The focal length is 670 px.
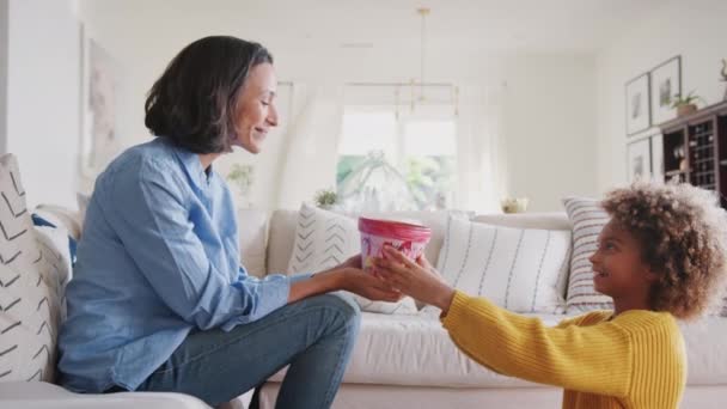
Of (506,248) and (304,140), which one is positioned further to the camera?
(304,140)

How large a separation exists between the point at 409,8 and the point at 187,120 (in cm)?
484

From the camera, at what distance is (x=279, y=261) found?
105 inches

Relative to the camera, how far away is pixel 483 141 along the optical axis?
277 inches

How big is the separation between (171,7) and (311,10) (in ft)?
4.21

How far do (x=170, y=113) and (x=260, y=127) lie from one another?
0.18m

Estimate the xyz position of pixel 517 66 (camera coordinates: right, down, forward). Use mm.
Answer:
(1645, -1479, 7121)

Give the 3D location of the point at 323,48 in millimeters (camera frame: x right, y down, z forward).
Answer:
(-413, -1610, 6863)

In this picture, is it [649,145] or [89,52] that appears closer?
[89,52]

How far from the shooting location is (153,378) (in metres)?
1.11

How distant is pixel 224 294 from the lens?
1107mm

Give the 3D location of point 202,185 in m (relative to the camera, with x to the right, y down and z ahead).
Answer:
(-0.29, -0.03, 1.20)

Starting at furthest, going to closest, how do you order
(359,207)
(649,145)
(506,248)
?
(649,145), (359,207), (506,248)

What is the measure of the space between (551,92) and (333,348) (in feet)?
21.1

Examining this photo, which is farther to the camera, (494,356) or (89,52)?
(89,52)

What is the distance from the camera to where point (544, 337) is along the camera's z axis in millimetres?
1089

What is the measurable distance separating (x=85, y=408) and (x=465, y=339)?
1.97ft

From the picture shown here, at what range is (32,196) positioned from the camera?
3.50m

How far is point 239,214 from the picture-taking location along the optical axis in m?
2.72

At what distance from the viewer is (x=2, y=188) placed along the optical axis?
1.12 m

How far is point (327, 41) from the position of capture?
22.0 feet

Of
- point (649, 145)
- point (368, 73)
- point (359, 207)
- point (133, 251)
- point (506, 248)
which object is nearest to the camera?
point (133, 251)

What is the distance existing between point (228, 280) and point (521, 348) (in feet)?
1.83
